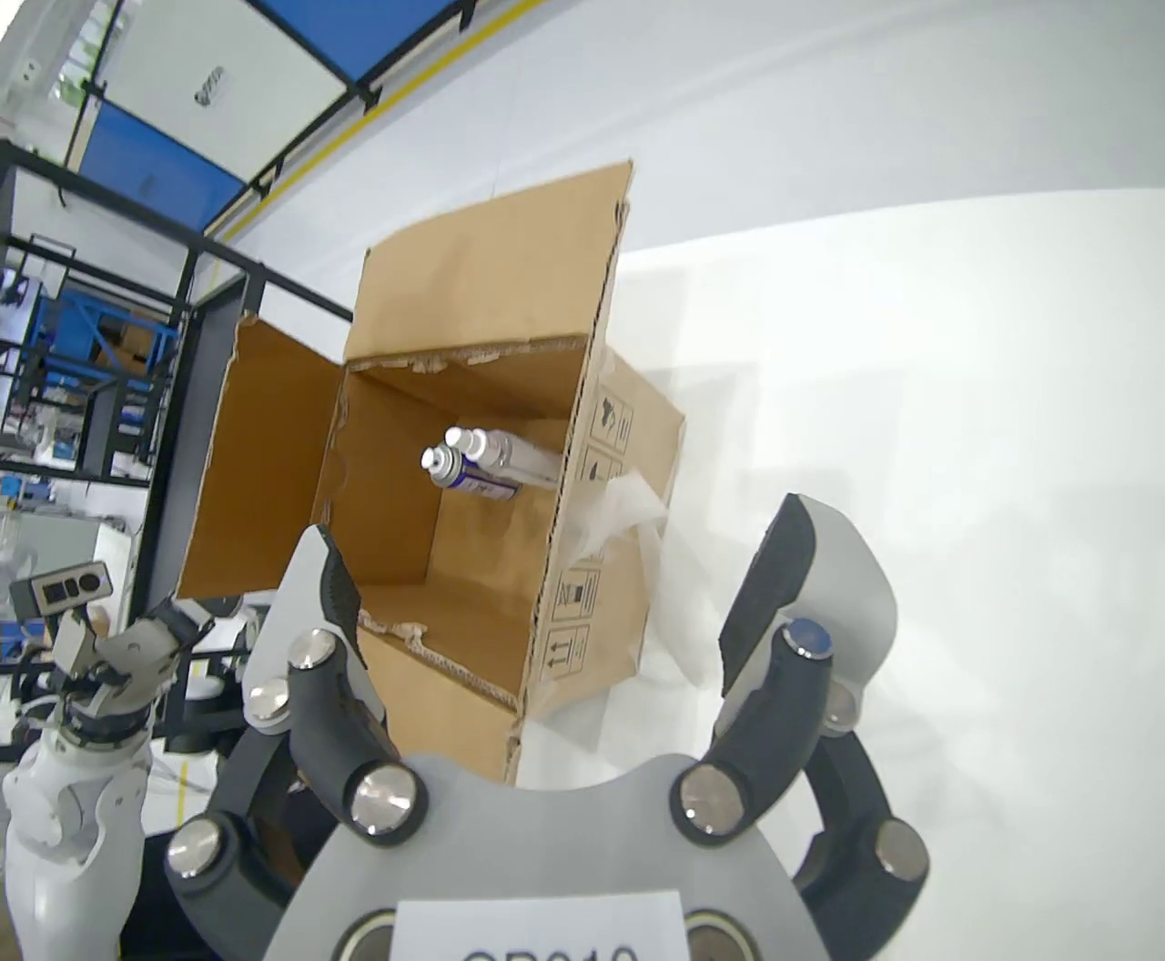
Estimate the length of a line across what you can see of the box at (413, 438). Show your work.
Physical span ≈ 40.1 cm
Opposite edges: (221, 397), (669, 494)
Span in pixels = sqrt((669 - 221)^2 + (494 - 397)^2) = 458 px
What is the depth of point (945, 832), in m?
0.26
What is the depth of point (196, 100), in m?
2.26
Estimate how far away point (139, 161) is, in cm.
257.2
